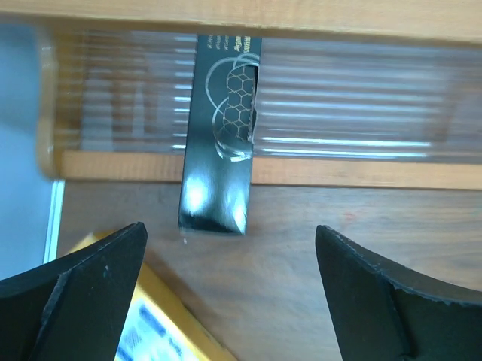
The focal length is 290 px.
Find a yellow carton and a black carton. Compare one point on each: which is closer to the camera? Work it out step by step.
Yellow carton: pixel (151, 331), depth ≈ 19.2 cm
Black carton: pixel (220, 150), depth ≈ 17.0 cm
Depths: 17.0 < 19.2
Closer: black carton
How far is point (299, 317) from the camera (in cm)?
24.0
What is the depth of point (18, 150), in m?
0.198
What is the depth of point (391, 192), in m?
0.252
